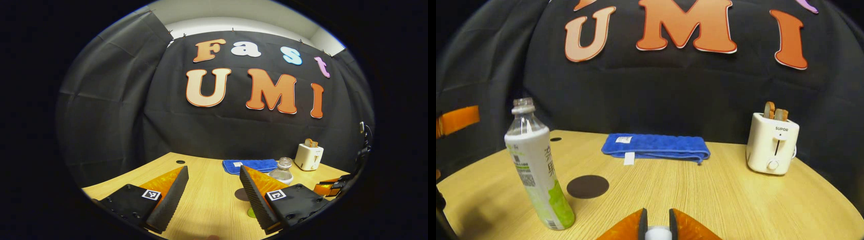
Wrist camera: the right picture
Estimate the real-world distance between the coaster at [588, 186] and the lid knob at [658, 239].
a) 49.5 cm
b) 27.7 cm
b)
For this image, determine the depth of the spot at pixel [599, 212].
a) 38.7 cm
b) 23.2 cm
b)
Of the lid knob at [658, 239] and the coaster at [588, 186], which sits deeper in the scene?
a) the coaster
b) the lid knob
a)
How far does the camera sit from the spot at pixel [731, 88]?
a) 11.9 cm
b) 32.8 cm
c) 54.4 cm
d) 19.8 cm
c)
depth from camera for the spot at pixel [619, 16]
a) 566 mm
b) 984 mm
a)
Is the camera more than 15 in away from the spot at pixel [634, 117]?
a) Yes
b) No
a)
